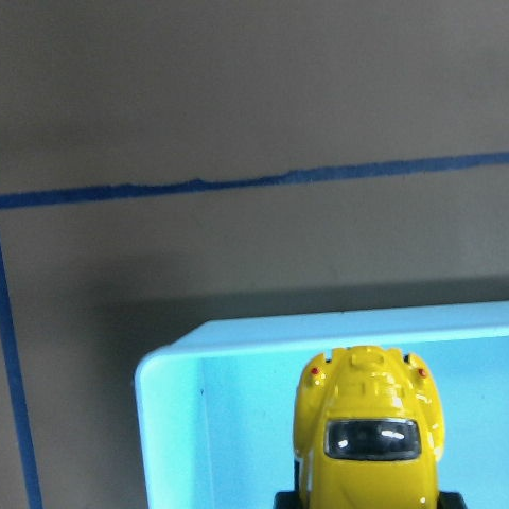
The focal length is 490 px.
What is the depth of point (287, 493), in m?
0.155
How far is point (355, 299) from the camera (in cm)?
34.2
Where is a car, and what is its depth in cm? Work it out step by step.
Location: (369, 428)
Opposite edges: (294, 427), (444, 427)
Span in the image = 444 − 294 = 150 px
Real span ≈ 4.7 cm
Distance = focal length × real span / span in the image = 490 × 4.7 / 150 = 15.4 cm
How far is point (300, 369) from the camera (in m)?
0.341
